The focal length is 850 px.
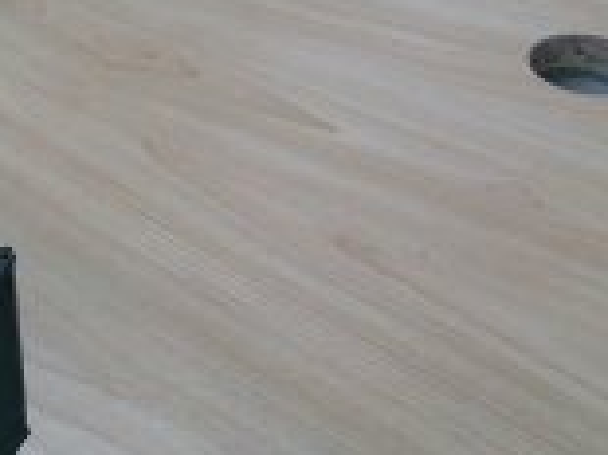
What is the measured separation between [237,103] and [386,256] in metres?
0.104

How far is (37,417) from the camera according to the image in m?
0.234

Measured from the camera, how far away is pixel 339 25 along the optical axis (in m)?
0.395

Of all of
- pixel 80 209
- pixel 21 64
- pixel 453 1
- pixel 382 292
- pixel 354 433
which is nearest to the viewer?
pixel 354 433

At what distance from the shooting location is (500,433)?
9.14 inches

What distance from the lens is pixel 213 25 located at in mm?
396

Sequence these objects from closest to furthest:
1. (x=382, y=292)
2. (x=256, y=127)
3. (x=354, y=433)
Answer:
(x=354, y=433) → (x=382, y=292) → (x=256, y=127)

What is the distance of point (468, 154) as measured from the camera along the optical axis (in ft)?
1.060

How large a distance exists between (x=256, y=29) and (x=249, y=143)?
8.7cm

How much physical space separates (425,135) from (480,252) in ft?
0.216

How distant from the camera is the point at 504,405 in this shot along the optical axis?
0.239 meters

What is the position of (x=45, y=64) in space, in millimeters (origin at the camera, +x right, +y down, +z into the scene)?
(-115, -72, 372)

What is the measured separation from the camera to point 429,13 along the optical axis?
402 millimetres

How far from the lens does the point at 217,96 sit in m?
0.352

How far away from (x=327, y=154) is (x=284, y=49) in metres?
0.079

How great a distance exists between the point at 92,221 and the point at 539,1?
0.241 meters

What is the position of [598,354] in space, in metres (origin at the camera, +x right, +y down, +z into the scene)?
(0.085, 0.037, 0.252)

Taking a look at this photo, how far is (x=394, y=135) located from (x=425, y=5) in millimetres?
106

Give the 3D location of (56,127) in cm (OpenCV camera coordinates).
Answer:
(-9.9, -4.0, 33.6)

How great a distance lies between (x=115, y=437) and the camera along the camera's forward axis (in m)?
0.229

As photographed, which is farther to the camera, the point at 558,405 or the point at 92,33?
the point at 92,33

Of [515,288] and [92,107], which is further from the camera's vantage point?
[92,107]
